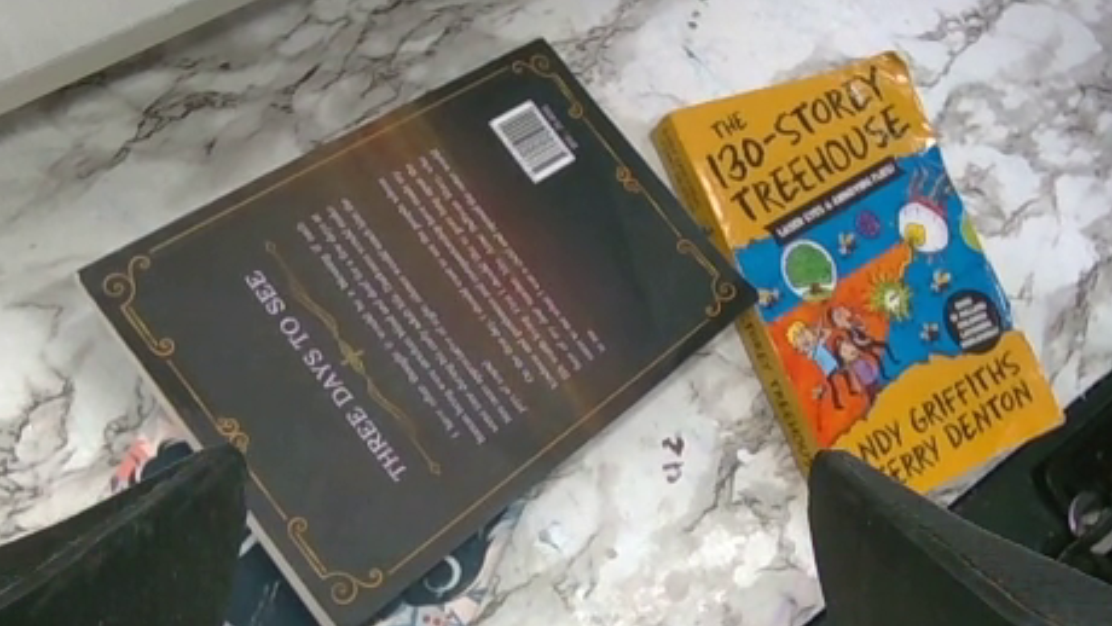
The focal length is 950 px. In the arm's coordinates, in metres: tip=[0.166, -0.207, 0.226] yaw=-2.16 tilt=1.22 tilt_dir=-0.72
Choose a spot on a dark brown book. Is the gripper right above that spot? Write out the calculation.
Dark brown book: pixel (407, 317)
Going straight down, the gripper lands at: (364, 577)
Offset right in the picture: about 0.009 m
Offset up in the picture: about 0.091 m
Picture right, in the arm's axes = (cos(yaw), sin(yaw)) = (cos(-2.16), sin(-2.16)) = (-0.556, -0.831)
Picture up, in the arm's axes = (-sin(yaw), cos(yaw)) = (0.831, -0.556)
Move = offset right * picture right + offset up * picture up = 0.009 * (-0.556, -0.831) + 0.091 * (0.831, -0.556) = (0.071, -0.058) m
Target = tip + move = (0.166, -0.207) + (0.071, -0.058) = (0.237, -0.265) m
Distance to move = sqrt(0.071^2 + (-0.058)^2) = 0.092 m
Lined up (within 0.02 m)? 0.092 >= 0.02, so no
